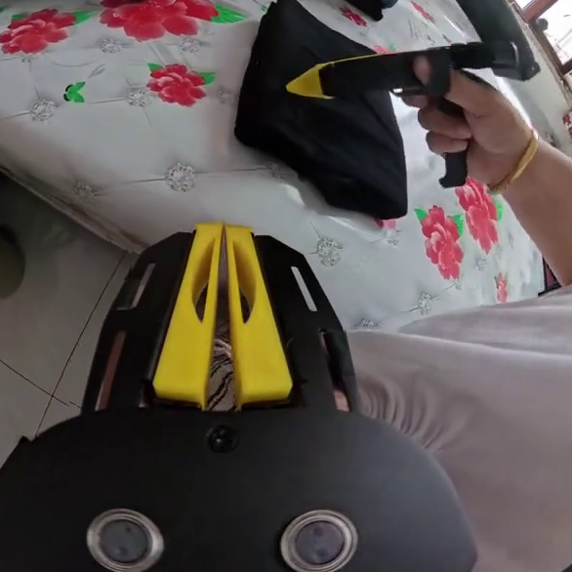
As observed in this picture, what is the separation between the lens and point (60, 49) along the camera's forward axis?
0.649 feet

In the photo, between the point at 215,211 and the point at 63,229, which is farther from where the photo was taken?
the point at 63,229

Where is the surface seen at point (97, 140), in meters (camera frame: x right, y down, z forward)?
(-0.214, -0.161, 0.232)

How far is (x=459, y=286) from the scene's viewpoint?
500 mm

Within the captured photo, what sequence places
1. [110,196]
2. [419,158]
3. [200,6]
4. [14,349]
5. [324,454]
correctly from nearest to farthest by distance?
1. [324,454]
2. [110,196]
3. [200,6]
4. [419,158]
5. [14,349]

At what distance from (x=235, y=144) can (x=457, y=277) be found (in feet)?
1.564

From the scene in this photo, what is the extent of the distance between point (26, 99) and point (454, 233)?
0.764 m

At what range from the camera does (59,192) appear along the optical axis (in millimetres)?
253

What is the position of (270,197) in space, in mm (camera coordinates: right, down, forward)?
(-17, -108, 327)

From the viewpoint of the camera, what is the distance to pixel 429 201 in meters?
0.489

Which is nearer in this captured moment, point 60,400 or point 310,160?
point 310,160

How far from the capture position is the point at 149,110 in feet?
0.854

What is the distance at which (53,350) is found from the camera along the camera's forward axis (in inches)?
33.07

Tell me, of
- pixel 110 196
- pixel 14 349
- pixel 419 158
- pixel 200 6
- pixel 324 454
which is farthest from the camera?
pixel 14 349

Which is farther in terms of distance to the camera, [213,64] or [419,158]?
[419,158]

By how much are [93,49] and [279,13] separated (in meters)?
0.320

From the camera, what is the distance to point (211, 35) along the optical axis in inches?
12.24

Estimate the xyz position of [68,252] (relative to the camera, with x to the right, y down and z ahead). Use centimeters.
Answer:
(-87.5, -9.8, 88.2)

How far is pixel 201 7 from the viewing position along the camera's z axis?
0.304 m

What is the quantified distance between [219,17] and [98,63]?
24.9 centimetres

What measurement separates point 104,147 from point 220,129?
0.147 m

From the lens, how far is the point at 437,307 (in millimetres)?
455

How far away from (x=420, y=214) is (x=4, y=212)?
1.463 m
